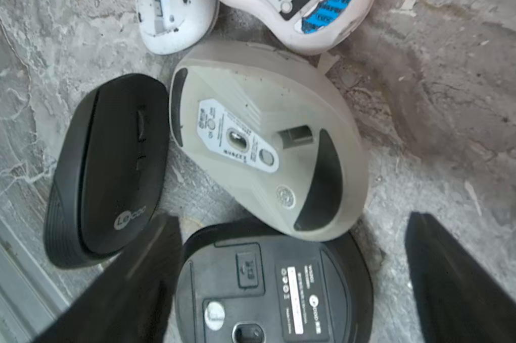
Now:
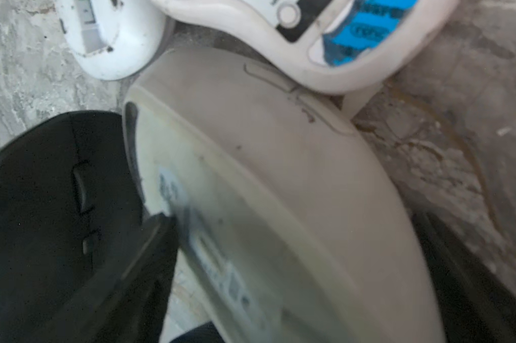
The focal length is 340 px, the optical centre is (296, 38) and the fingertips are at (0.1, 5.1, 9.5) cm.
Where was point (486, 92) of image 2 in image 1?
[392, 57]
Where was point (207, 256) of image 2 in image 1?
[234, 144]
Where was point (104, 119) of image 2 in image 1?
[156, 83]
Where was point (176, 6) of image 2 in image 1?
out of view
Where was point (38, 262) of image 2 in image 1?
[112, 166]
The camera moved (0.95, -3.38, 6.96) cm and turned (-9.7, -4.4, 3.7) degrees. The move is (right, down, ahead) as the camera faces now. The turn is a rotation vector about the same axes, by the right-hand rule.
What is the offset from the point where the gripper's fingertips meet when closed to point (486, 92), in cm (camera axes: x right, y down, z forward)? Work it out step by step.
In image 1: (392, 57)
Lens distortion: small
With the camera's turn undone = (392, 57) rotated by (9.7, 4.4, -3.7) degrees = (421, -8)
Shift in y = -8 − 92 = -100 px
Pixels from centre = -8 − 38 = -46 px
Depth = (focal length × move down − pixels from centre × move ahead) / shift = (340 × (-3.38) − (-46) × 6.96) / (-100) = (-1149.2 − (-320.16)) / (-100) = -829.04 / (-100) = 8.3 cm
Right of the camera = (x − centre x) × depth / focal length = (486 − 296) × 8.3 / 340 = 4.6 cm
Down from the camera = (y − centre y) × depth / focal length = (92 − 38) × 8.3 / 340 = 1.3 cm
From the fingertips = (right, down, depth) − fingertips = (4.6, 1.3, 8.3) − (0.1, 5.1, 9.5) = (4.5, -3.8, -1.2) cm
Would the fingertips close on that exact spot? no
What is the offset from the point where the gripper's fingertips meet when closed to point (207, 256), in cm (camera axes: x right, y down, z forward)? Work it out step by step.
In image 1: (234, 144)
Lens distortion: small
With the camera's turn undone = (234, 144) rotated by (9.7, 4.4, -3.7) degrees = (267, 85)
Shift in y = 85 − 256 = -171 px
Pixels from centre = 85 − 38 = 47 px
Depth = (focal length × move down − pixels from centre × move ahead) / shift = (340 × (-3.38) − 47 × 6.96) / (-171) = (-1149.2 − 327.12) / (-171) = -1476.32 / (-171) = 8.6 cm
Right of the camera ≈ -2.2 cm
Down from the camera ≈ 5.2 cm
From the fingertips = (right, down, depth) − fingertips = (-2.2, 5.2, 8.6) − (0.1, 5.1, 9.5) = (-2.3, 0.1, -0.9) cm
Would the fingertips close on that exact spot? maybe
